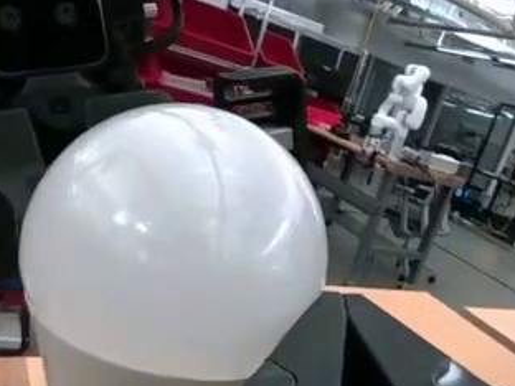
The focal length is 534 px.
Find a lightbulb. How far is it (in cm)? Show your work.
Position in the image: (174, 243)
Endpoints: (20, 264), (327, 264)
Apparent size = 327 - 20 = 307 px
Physical size ≈ 5.8 cm
Depth = focal length · physical size / apparent size = 534 · 5.8 / 307 = 10.1 cm
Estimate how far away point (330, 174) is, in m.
3.932
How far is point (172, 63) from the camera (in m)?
3.204
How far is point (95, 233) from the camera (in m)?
0.094
